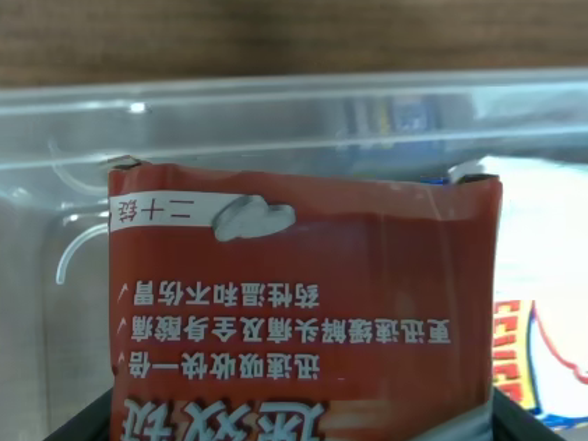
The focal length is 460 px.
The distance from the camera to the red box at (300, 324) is 6.6 centimeters.
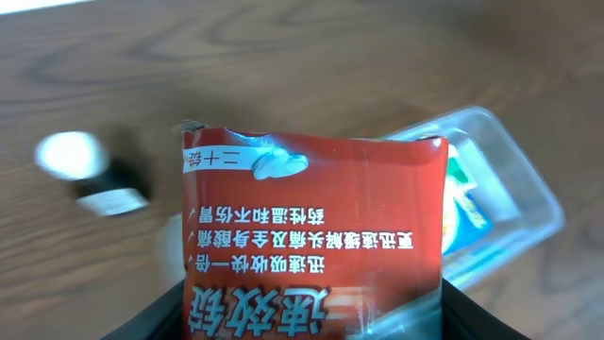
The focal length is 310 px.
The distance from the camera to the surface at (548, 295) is 34.3 centimeters.
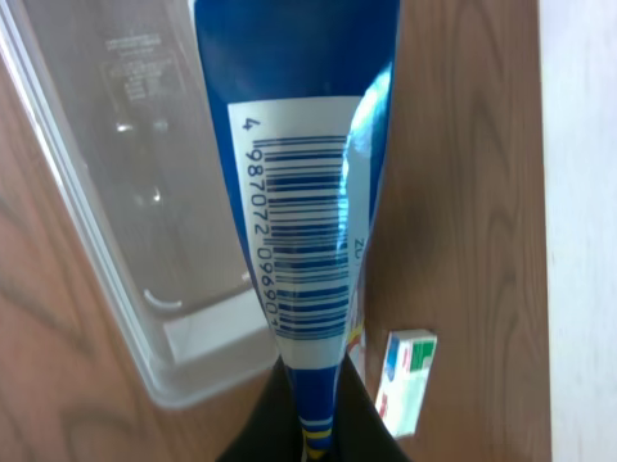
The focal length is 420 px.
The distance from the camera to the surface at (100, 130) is 28.2 centimeters.
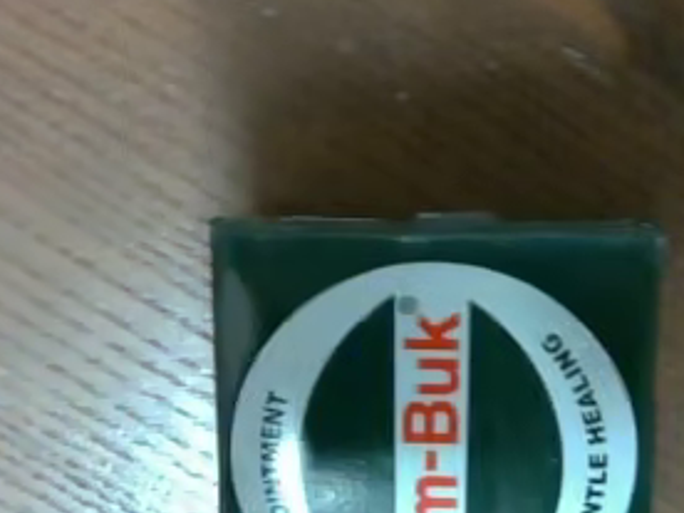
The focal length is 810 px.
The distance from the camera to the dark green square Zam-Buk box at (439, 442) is 10.9 centimeters.
